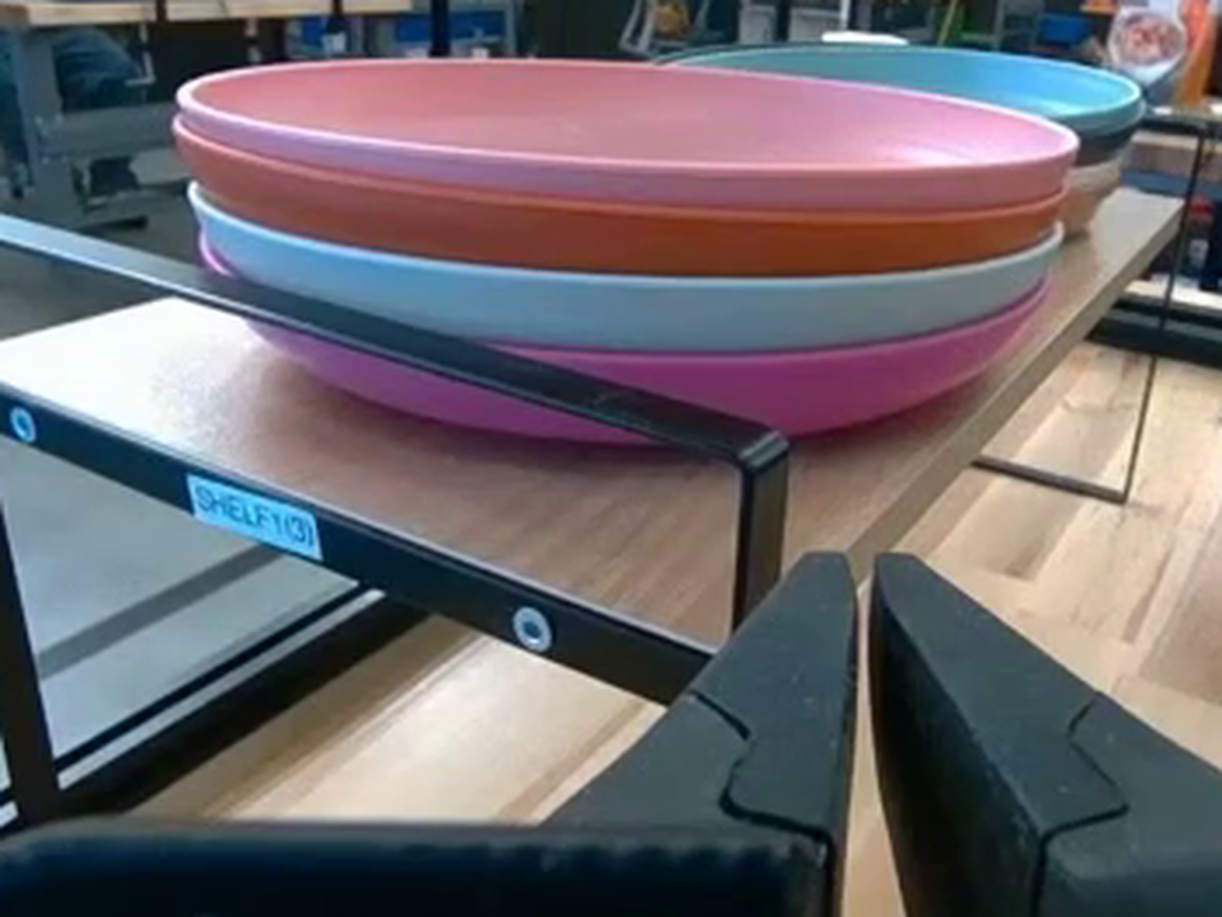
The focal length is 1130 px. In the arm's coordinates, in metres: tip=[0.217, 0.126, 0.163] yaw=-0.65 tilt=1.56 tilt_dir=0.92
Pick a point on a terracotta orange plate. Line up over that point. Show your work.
Terracotta orange plate: at (689, 217)
Going straight down, the gripper lands: below the picture
Gap right in the picture: about -0.024 m
Gap up in the picture: about 0.081 m
Picture right, in the arm's axes = (cos(yaw), sin(yaw)) = (cos(-0.65), sin(-0.65)) = (0.796, -0.605)
Picture up, in the arm's axes = (-sin(yaw), cos(yaw)) = (0.605, 0.796)
Move = gap right * picture right + gap up * picture up = -0.024 * (0.796, -0.605) + 0.081 * (0.605, 0.796) = (0.030, 0.079) m
Target = tip + move = (0.217, 0.126) + (0.030, 0.079) = (0.247, 0.205) m
Length of the move = sqrt(0.030^2 + 0.079^2) = 0.085 m
Already lined up (within 0.02 m)? 0.085 >= 0.02, so no
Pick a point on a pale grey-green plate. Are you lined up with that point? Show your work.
Pale grey-green plate: at (519, 290)
Going straight down, the gripper lands: below the picture
Gap right in the picture: about -0.052 m
Gap up in the picture: about 0.081 m
Picture right, in the arm's axes = (cos(yaw), sin(yaw)) = (cos(-0.65), sin(-0.65)) = (0.796, -0.605)
Picture up, in the arm's axes = (-sin(yaw), cos(yaw)) = (0.605, 0.796)
Move = gap right * picture right + gap up * picture up = -0.052 * (0.796, -0.605) + 0.081 * (0.605, 0.796) = (0.008, 0.096) m
Target = tip + move = (0.217, 0.126) + (0.008, 0.096) = (0.225, 0.222) m
Length of the move = sqrt(0.008^2 + 0.096^2) = 0.096 m
Lined up (within 0.02 m)? 0.096 >= 0.02, so no
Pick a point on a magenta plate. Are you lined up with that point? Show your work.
Magenta plate: at (689, 373)
Going straight down, the gripper lands: below the picture
Gap right in the picture: about -0.024 m
Gap up in the picture: about 0.085 m
Picture right, in the arm's axes = (cos(yaw), sin(yaw)) = (cos(-0.65), sin(-0.65)) = (0.796, -0.605)
Picture up, in the arm's axes = (-sin(yaw), cos(yaw)) = (0.605, 0.796)
Move = gap right * picture right + gap up * picture up = -0.024 * (0.796, -0.605) + 0.085 * (0.605, 0.796) = (0.032, 0.082) m
Target = tip + move = (0.217, 0.126) + (0.032, 0.082) = (0.249, 0.208) m
Length of the move = sqrt(0.032^2 + 0.082^2) = 0.088 m
Lined up (within 0.02 m)? 0.088 >= 0.02, so no
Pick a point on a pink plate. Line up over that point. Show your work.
Pink plate: at (657, 116)
Going straight down, the gripper lands: below the picture
Gap right in the picture: about -0.045 m
Gap up in the picture: about 0.255 m
Picture right, in the arm's axes = (cos(yaw), sin(yaw)) = (cos(-0.65), sin(-0.65)) = (0.796, -0.605)
Picture up, in the arm's axes = (-sin(yaw), cos(yaw)) = (0.605, 0.796)
Move = gap right * picture right + gap up * picture up = -0.045 * (0.796, -0.605) + 0.255 * (0.605, 0.796) = (0.118, 0.230) m
Target = tip + move = (0.217, 0.126) + (0.118, 0.230) = (0.335, 0.356) m
Length of the move = sqrt(0.118^2 + 0.230^2) = 0.259 m
Already lined up (within 0.02 m)? 0.259 >= 0.02, so no
